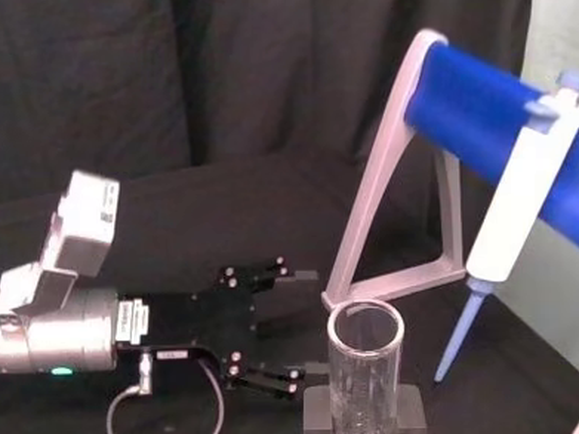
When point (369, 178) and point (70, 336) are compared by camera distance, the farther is point (369, 178).
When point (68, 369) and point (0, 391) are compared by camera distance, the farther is point (0, 391).
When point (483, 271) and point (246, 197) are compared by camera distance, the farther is point (246, 197).
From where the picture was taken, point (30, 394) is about 50 centimeters away.
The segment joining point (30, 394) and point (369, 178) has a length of 35 centimeters.
